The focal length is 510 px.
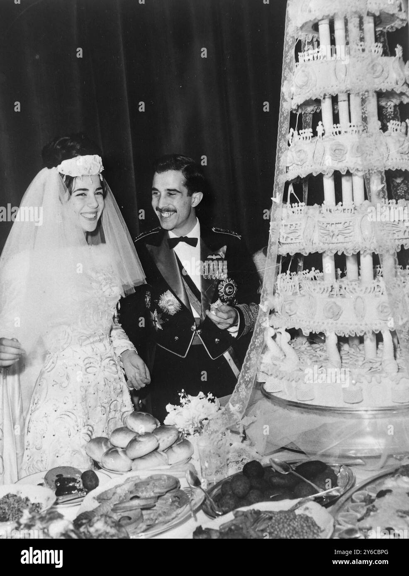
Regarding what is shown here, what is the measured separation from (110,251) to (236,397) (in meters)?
0.98

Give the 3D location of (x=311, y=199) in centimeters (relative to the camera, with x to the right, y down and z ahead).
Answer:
(58, -49, 276)

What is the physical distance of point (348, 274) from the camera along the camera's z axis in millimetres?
2332

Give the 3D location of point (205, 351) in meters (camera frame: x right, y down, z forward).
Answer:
(0.00, 0.34, 2.71)

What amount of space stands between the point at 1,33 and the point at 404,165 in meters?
2.08

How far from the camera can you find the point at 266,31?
2635 mm

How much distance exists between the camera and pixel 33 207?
8.18 ft

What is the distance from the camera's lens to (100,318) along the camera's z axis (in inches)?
101

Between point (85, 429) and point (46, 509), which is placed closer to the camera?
point (46, 509)

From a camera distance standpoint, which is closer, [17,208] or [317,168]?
[317,168]

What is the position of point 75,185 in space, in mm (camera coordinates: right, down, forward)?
(-649, -518, 2537)

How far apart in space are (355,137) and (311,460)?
1.38 m

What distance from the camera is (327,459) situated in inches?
86.9

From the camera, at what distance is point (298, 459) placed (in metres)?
2.24

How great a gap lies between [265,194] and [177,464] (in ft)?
4.70

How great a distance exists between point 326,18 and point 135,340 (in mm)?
1774

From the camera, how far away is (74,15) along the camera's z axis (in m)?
2.59

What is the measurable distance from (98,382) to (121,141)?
1.25 metres

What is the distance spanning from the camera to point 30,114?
2592 mm

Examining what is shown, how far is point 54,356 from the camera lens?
250cm

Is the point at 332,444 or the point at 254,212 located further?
the point at 254,212
